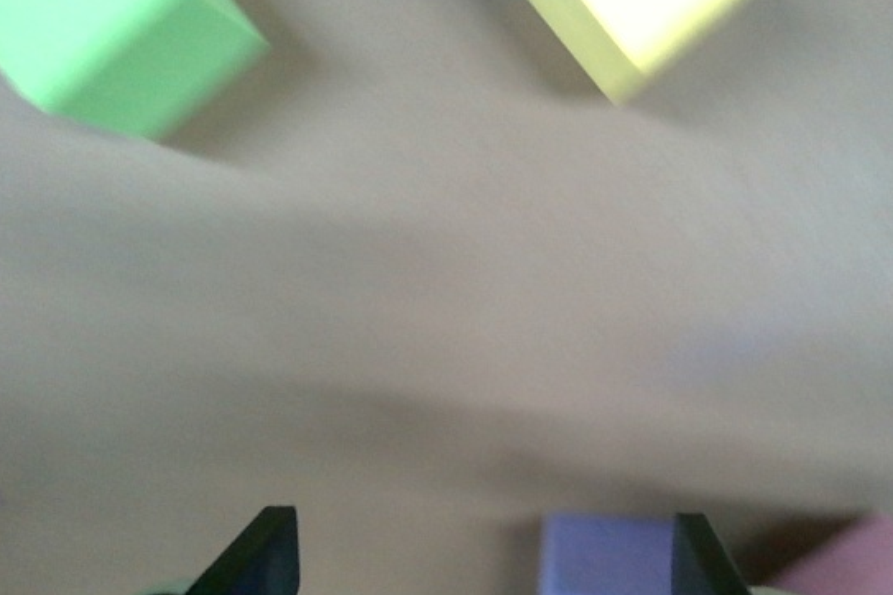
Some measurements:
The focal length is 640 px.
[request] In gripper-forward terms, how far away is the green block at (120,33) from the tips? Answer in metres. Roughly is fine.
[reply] 0.03 metres along the approach axis.
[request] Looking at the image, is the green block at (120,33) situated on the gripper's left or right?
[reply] Left, judging by the image.
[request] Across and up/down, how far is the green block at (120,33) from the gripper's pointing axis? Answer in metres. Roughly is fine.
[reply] The gripper should go 0.11 metres to the left and 0.14 metres up.
